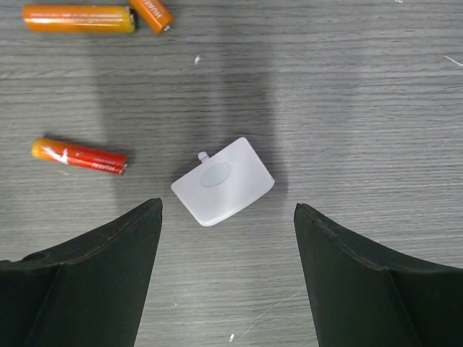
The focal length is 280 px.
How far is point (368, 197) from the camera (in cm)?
17.1
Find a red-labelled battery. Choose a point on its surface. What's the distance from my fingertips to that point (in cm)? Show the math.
Where the fingertips would meet: pixel (227, 207), depth ≈ 14.9 cm
Red-labelled battery: pixel (45, 148), depth ≈ 13.3 cm
Ahead = object depth − fingertip depth = 13.3 − 14.9 = -1.6 cm
Right of the fingertips ≈ -8.6 cm
Down from the fingertips ≈ -3.0 cm
Distance = √(ahead² + right² + down²) = √((-1.6)² + (-8.6)² + (-3.0)²) = 9.2 cm
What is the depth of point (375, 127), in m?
0.153
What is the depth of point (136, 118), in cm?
14.1
